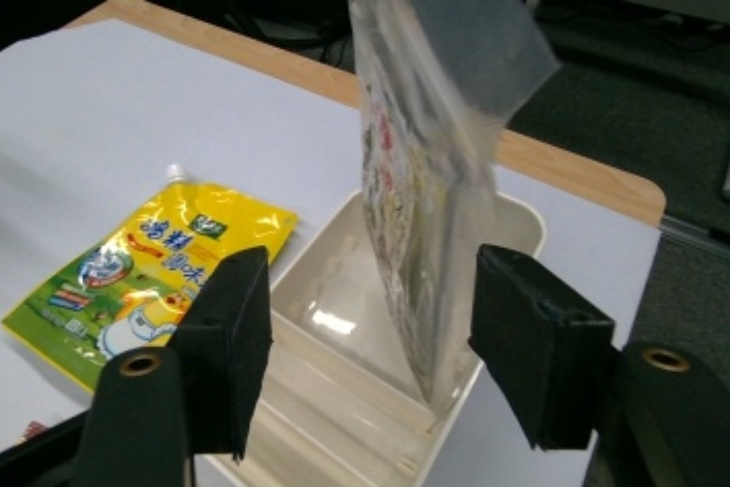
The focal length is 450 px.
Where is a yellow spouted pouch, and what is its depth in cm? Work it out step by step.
Position in the image: (108, 306)
Opposite edges: (44, 357), (252, 198)
Apparent size = √((252 - 44)² + (357 - 198)²) = 262 px
Real size ≈ 20.4 cm
Distance = focal length · real size / apparent size = 450 · 20.4 / 262 = 35.0 cm
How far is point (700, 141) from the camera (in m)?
1.36
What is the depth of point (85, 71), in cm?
55.5
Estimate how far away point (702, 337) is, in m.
1.02
